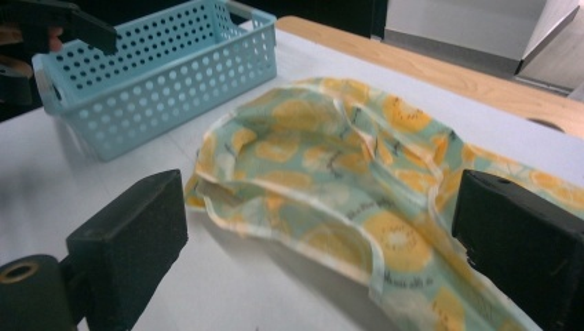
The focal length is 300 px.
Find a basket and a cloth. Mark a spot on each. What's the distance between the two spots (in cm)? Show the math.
Basket: at (189, 59), depth ≈ 35.6 cm
Cloth: at (329, 168), depth ≈ 27.0 cm
Difference across the image ≈ 20.3 cm
Depth difference = 35.6 − 27.0 = 8.6 cm
Straight-line distance = √(difference across the image² + depth difference²) = √(20.3² + 8.6²) = 22.0 cm
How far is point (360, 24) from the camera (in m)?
1.36
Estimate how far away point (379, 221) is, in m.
0.20
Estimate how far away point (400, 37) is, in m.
1.79
